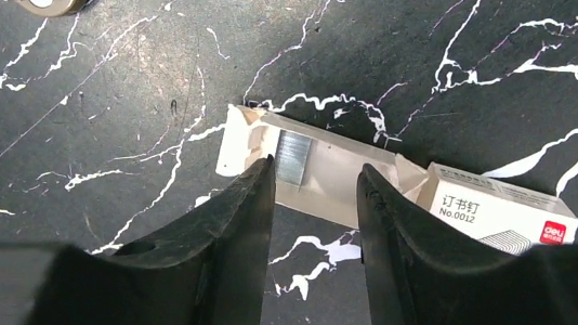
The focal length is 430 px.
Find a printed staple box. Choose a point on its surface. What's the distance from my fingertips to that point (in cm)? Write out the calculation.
Where the fingertips would meet: at (314, 174), depth ≈ 14.9 cm
Printed staple box: at (512, 218), depth ≈ 15.2 cm
Forward = object depth - fingertip depth = 15.2 - 14.9 = 0.3 cm
Right of the fingertips ≈ 7.1 cm
Down from the fingertips ≈ 1.6 cm
Distance = √(forward² + right² + down²) = √(0.3² + 7.1² + 1.6²) = 7.3 cm
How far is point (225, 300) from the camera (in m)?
0.07
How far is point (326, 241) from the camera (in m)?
0.18
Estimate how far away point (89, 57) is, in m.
0.16
